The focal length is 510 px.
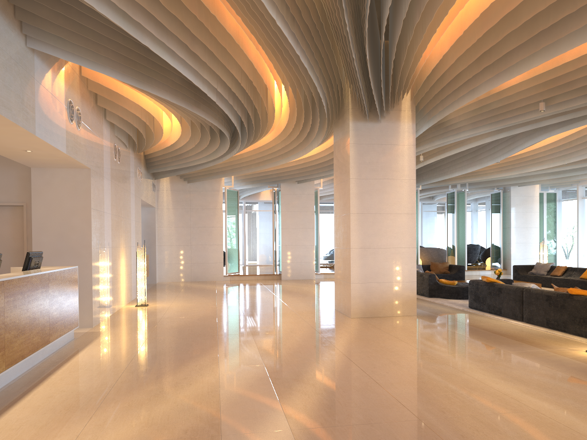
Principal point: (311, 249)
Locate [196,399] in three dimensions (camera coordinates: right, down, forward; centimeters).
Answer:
(-100, 132, 447)

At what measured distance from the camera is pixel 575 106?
325 inches

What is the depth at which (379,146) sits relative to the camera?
9.18 meters

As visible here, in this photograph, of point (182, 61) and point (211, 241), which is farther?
point (211, 241)

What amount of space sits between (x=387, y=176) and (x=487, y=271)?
1275 cm

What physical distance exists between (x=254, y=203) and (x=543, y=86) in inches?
750

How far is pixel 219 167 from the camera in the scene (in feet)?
52.7

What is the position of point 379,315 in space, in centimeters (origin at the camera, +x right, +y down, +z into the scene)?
(124, 121, 921)

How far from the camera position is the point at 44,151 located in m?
6.72

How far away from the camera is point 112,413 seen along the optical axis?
4.11m

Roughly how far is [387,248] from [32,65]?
608 centimetres

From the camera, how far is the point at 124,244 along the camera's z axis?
37.0 feet

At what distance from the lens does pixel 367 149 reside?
30.0 feet

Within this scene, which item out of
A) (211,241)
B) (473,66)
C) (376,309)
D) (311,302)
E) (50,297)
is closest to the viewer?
(50,297)

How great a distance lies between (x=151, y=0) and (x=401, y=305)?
20.9ft

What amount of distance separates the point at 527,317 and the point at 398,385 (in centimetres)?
436

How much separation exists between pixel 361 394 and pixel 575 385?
2037 millimetres

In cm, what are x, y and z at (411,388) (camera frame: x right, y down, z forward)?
(94, 129, 472)

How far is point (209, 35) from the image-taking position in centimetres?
623

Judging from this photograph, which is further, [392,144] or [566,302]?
[392,144]

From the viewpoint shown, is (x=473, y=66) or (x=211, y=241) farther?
(x=211, y=241)

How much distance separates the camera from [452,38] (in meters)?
6.59

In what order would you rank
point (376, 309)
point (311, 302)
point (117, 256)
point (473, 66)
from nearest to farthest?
point (473, 66), point (376, 309), point (117, 256), point (311, 302)
